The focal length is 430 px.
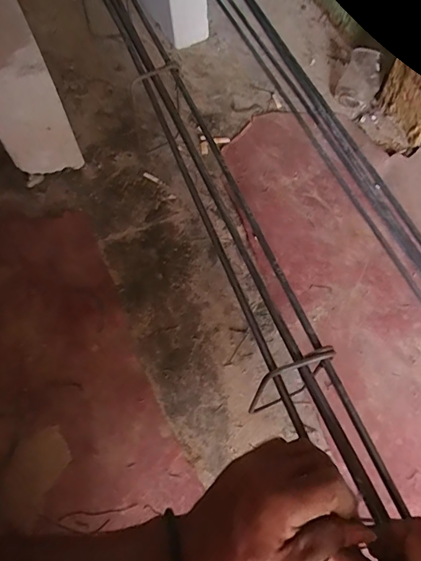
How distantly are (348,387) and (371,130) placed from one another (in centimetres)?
47.5

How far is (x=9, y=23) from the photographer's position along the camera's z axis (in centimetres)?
56.6

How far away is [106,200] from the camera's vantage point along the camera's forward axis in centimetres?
70.1

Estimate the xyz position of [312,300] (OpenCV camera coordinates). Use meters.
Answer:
(0.147, 0.029, 0.613)

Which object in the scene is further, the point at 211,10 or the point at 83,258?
the point at 211,10

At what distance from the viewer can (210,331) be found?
1.963ft

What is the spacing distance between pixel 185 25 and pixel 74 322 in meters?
0.65

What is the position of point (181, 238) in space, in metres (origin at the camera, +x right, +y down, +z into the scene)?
(-0.046, -0.067, 0.669)

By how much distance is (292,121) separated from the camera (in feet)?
2.57

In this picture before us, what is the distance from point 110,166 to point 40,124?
0.500 feet

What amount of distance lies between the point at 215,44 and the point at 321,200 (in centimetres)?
44.9

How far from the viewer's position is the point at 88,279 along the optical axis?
0.63 metres

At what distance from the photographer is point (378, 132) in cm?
76.7

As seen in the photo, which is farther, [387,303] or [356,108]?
[356,108]

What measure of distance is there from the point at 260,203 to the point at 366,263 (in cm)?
19.2

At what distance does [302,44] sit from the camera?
0.90m

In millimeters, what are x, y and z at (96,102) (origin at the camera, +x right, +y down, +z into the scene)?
(-217, -341, 815)

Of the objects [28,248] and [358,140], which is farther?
[358,140]

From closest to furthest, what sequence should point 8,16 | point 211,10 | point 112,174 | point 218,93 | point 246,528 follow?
point 246,528
point 8,16
point 112,174
point 218,93
point 211,10

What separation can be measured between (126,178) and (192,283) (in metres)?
0.24

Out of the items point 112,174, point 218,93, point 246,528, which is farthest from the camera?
point 218,93

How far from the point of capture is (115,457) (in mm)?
527

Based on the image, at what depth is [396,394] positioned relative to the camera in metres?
0.55
